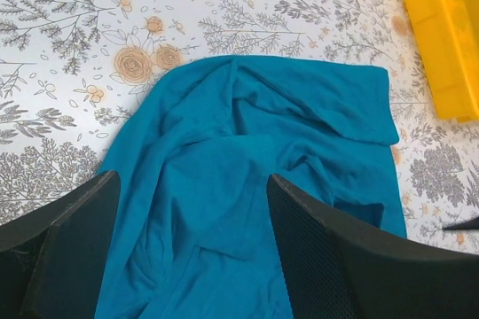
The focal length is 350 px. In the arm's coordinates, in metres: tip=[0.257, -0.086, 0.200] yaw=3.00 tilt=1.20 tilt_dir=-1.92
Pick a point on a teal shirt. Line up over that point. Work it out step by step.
Teal shirt: at (193, 276)
Where the gripper would land: (93, 207)
Offset right in the picture ≈ 0.100 m
Offset up in the picture ≈ -0.062 m
Picture right, in the arm's axes = (cos(yaw), sin(yaw)) = (cos(3.00), sin(3.00)) = (-0.990, 0.141)
Picture up, in the arm's axes = (-sin(yaw), cos(yaw)) = (-0.141, -0.990)
Move = offset right · picture right + offset up · picture up = 0.100 · (-0.990, 0.141) + (-0.062) · (-0.141, -0.990) = (-0.090, 0.075) m
Goal = tip + move = (0.257, -0.086) + (-0.090, 0.075) = (0.167, -0.011) m
Distance to move = √((-0.090)² + 0.075²) = 0.117 m
Lined up to begin with (within 0.02 m)? 0.117 ≥ 0.02, so no
